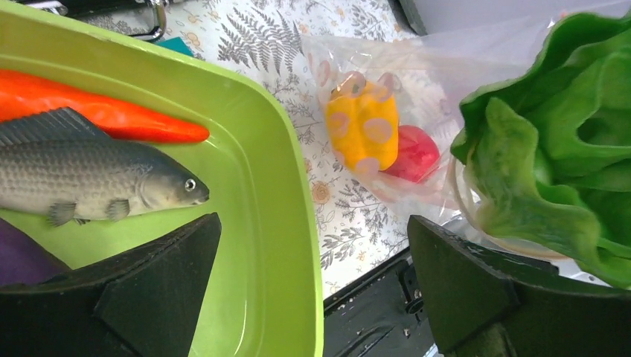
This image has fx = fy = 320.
The grey fish at (82, 176) would vanish from the frame earliest under a pan in which direction, left or right?
Right

In the camera view, is neither 'the gripper is right of the orange carrot at (31, 94)' nor 'the orange carrot at (31, 94) is left of the gripper' false?
Yes

Treated as a south-up map, would the grey fish at (82, 176) lie to the south of the orange carrot at (31, 94)?
No

